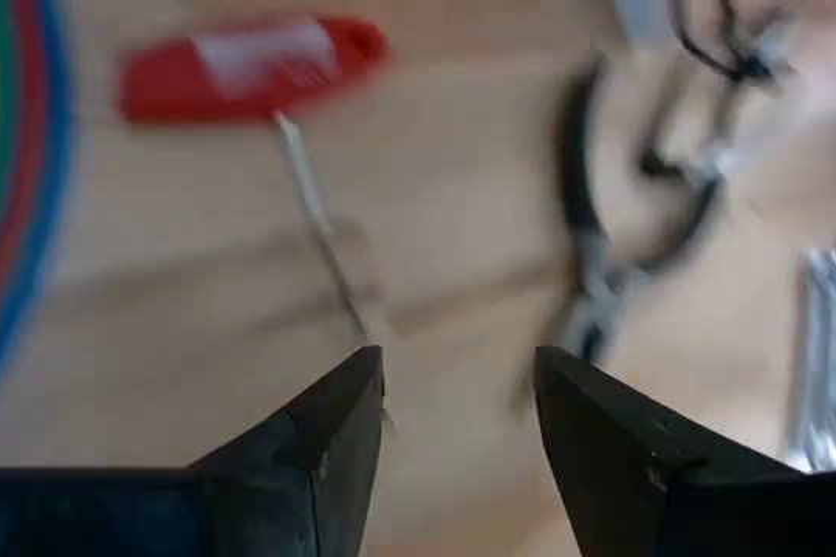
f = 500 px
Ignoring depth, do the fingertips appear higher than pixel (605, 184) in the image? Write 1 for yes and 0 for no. 0
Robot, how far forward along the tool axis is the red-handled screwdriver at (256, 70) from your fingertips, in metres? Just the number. 0.054
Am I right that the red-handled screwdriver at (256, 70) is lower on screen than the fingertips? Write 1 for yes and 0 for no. 0
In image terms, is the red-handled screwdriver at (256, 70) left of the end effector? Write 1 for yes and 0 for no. 1
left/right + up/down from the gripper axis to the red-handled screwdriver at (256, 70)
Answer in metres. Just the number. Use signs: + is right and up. -0.056, 0.063
